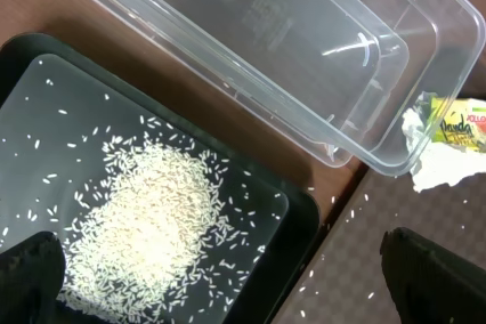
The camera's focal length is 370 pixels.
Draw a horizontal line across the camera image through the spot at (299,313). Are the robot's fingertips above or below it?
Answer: above
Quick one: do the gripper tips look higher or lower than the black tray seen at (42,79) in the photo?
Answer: lower
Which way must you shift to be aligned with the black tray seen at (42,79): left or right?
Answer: left
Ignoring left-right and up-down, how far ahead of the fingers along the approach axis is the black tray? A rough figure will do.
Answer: 19 cm
